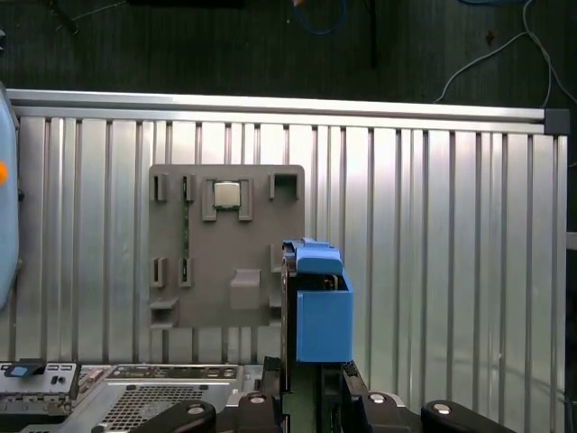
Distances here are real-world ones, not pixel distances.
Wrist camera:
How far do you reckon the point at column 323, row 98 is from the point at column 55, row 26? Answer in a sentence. I get 1.01 metres.
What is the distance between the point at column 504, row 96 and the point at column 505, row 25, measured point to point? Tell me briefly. approx 0.28 metres
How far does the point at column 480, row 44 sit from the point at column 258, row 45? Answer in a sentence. They're about 0.87 metres apart.
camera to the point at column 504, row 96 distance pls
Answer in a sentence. The camera is 1.39 metres from the point at column 504, row 96.
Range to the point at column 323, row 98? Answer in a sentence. It's 1.33 metres away.
